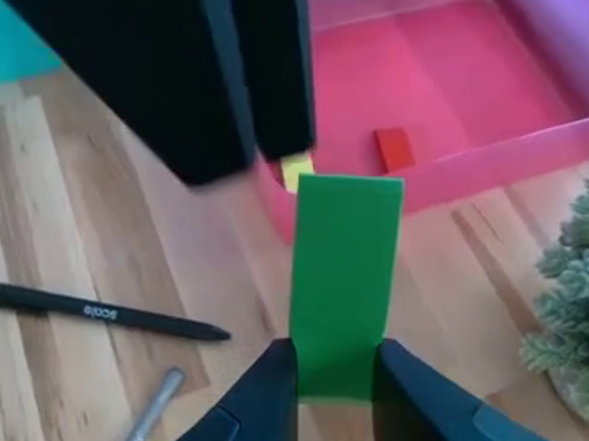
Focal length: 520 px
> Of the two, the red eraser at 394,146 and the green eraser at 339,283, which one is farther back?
red eraser
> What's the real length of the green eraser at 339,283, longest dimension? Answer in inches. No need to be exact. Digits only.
2
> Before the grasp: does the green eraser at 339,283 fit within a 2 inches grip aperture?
yes
